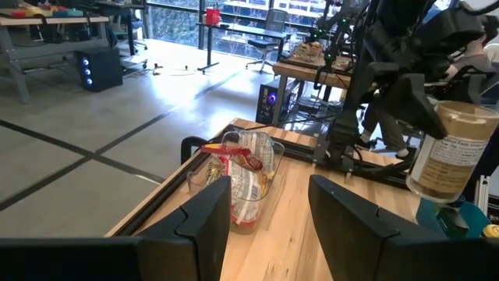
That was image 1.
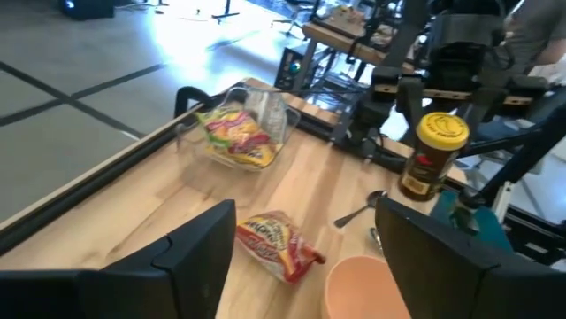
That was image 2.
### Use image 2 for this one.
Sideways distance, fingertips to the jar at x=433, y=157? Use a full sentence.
For the fingers to line up with the jar at x=433, y=157, the hand should shift 153 mm to the right.

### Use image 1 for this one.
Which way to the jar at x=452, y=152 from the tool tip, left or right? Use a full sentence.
To reach the jar at x=452, y=152, the hand has to go right.

